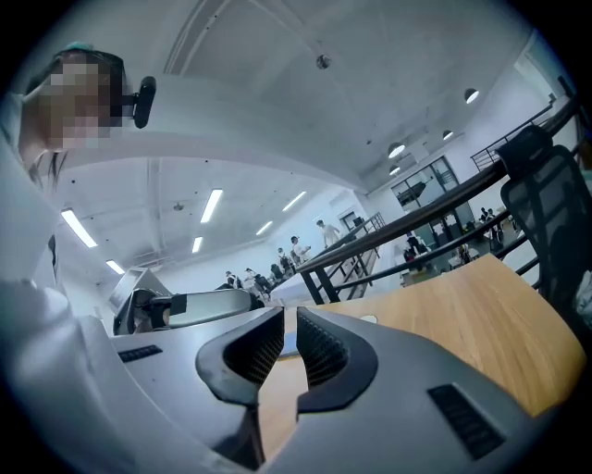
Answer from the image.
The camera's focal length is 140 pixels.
[INFO] nearest pick (pixel <350, 296>, pixel <413, 241>): pixel <350, 296>
[INFO] pixel <223, 182> distance from lens: 305 centimeters
[INFO] depth diff pixel <332, 109> - pixel <294, 290>: 30 centimeters
[INFO] pixel <204, 168> depth (from camera): 242 centimeters
